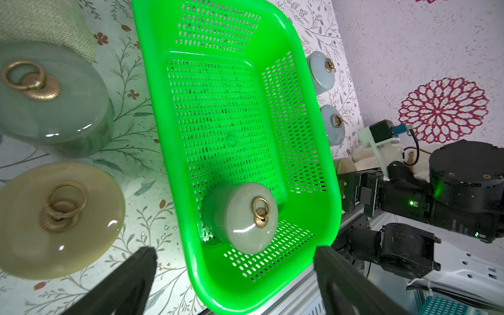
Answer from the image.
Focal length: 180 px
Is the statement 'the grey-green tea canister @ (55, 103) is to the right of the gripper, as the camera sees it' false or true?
False
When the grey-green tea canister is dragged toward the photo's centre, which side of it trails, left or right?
Left
